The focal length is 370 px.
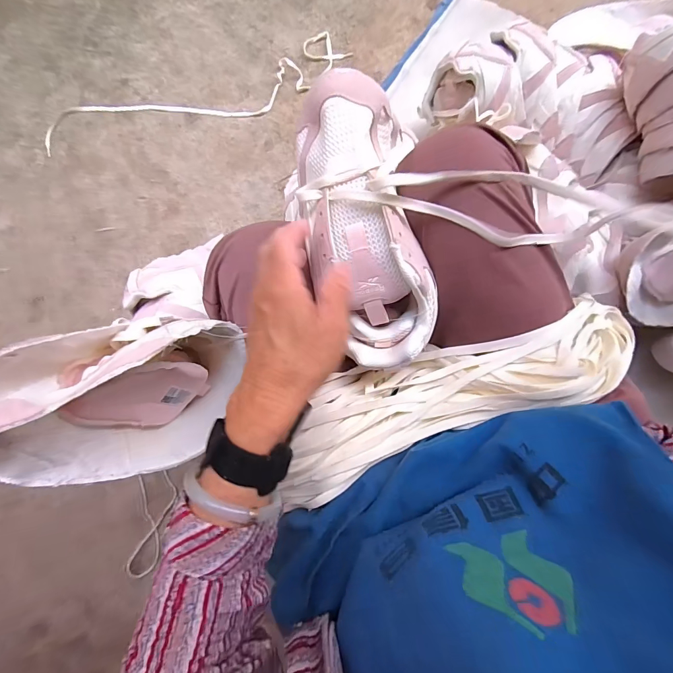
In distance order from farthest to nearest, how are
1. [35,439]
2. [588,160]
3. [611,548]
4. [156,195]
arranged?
[156,195] → [588,160] → [35,439] → [611,548]

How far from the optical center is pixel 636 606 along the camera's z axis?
0.189 meters

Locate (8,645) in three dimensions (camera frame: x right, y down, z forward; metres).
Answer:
(-0.768, 0.724, 0.864)

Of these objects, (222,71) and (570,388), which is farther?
(222,71)

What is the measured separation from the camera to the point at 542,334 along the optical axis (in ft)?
1.048

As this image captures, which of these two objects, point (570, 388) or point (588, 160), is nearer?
point (570, 388)

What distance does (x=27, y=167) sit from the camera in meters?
0.832

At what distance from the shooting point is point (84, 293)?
33.79 inches

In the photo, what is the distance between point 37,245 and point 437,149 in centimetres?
89.8

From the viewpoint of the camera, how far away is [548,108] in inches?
24.20

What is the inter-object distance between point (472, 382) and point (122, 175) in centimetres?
84.3

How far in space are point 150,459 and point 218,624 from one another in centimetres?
19.7

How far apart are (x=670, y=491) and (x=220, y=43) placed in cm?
104.7

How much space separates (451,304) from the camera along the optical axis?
0.331 metres

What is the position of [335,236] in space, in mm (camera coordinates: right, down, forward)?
(-1, -83, 307)

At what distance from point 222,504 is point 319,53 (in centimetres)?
91.1

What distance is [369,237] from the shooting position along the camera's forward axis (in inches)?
11.92

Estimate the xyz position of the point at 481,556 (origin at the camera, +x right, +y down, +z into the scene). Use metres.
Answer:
(0.088, 0.133, 0.224)

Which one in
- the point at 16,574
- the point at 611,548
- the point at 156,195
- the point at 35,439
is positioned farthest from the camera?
the point at 16,574

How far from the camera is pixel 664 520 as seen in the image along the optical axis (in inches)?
8.30

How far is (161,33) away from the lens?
827 millimetres

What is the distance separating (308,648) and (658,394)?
33.17 inches

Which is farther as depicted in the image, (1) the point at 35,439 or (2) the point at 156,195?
(2) the point at 156,195
